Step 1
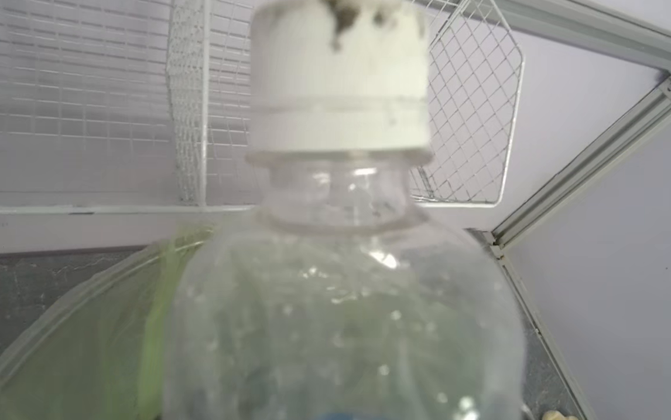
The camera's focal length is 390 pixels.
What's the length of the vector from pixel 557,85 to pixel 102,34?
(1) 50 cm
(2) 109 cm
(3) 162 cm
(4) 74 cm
(1) 50 cm
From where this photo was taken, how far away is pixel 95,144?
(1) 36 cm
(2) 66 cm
(1) 36 cm
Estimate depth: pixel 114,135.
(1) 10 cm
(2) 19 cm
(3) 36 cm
(3) 36 cm
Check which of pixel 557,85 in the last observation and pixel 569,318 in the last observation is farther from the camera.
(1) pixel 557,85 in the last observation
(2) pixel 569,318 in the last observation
(2) pixel 569,318 in the last observation
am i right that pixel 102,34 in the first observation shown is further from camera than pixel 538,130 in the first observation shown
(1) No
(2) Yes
(1) No
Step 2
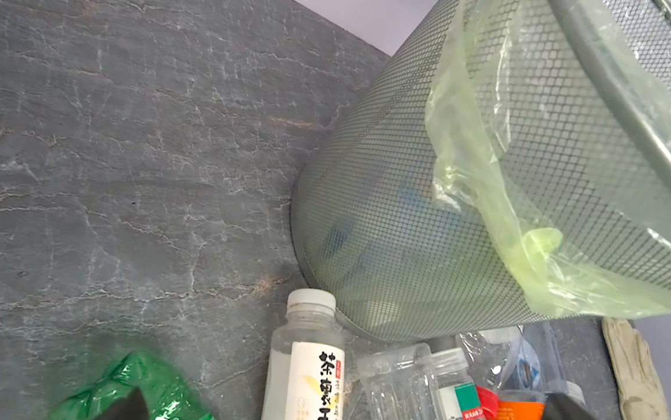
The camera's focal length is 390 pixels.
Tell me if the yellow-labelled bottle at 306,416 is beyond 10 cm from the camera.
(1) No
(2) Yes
(2) Yes
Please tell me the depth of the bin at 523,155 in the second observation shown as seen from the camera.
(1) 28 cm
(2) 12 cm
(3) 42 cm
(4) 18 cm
(4) 18 cm
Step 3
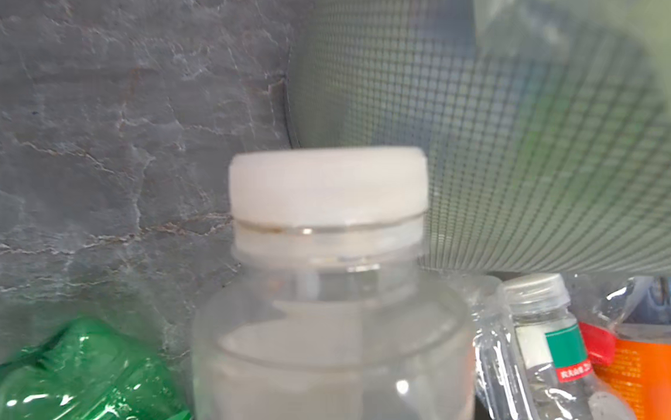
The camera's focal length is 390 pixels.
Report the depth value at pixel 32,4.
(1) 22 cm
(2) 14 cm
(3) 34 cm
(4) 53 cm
(1) 22 cm
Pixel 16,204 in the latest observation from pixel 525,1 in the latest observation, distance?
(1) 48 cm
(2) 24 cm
(2) 24 cm
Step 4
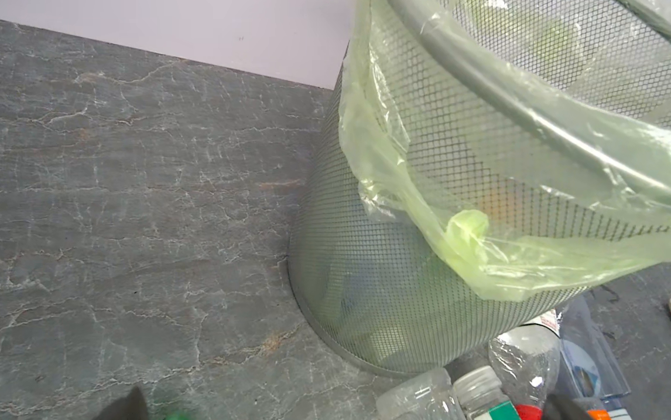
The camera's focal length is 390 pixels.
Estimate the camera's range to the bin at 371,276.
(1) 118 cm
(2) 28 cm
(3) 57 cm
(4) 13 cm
(2) 28 cm
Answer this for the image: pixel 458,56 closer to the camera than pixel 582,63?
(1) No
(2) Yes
(2) Yes
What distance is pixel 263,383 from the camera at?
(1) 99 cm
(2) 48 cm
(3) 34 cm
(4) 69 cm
(3) 34 cm
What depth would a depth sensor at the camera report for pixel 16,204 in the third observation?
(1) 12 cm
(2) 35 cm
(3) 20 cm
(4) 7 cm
(3) 20 cm
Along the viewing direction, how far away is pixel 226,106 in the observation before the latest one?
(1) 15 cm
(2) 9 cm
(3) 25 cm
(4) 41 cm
(3) 25 cm
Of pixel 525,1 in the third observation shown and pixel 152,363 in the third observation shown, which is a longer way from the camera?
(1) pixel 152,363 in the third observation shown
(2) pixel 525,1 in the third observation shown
(1) pixel 152,363 in the third observation shown
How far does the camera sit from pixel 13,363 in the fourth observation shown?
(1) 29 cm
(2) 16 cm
(1) 29 cm
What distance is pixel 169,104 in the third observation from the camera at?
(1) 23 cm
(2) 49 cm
(1) 23 cm
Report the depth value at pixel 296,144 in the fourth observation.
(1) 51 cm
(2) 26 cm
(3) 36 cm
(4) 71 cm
(1) 51 cm
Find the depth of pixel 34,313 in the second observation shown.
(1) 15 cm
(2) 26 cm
(2) 26 cm
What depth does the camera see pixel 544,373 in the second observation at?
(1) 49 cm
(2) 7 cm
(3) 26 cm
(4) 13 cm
(1) 49 cm
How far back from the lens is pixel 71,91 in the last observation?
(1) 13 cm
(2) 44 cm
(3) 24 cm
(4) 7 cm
(2) 44 cm
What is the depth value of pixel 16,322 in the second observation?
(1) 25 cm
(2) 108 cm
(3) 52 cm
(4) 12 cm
(1) 25 cm
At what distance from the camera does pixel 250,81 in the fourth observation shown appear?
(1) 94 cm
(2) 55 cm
(2) 55 cm
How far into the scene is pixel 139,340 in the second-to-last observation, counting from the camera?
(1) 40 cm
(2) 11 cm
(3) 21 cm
(3) 21 cm
